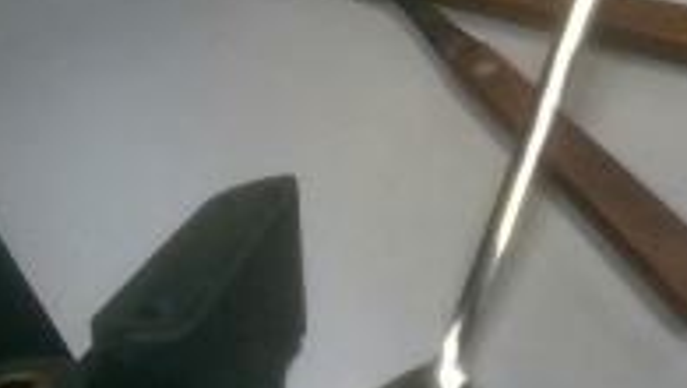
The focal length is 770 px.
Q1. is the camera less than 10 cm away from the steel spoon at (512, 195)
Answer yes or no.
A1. No

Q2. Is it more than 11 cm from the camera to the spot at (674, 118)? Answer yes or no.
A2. Yes

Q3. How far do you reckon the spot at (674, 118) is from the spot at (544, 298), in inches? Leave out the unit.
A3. 2.4

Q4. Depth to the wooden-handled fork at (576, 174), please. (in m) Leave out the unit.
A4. 0.179

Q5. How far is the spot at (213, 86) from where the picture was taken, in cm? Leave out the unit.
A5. 24.6

